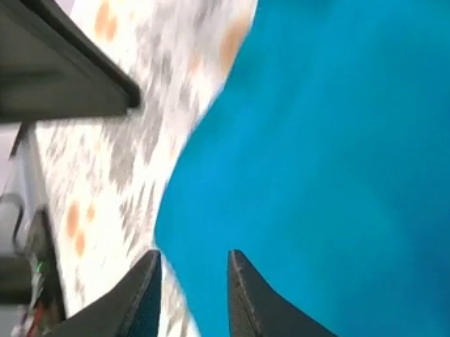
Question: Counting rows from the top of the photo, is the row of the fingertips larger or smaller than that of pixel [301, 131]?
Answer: Larger.

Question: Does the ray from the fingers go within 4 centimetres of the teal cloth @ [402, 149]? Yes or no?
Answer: No.

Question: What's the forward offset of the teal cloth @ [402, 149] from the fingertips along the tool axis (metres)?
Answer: 0.055 metres.

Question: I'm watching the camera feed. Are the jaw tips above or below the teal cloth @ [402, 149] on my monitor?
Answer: Below.

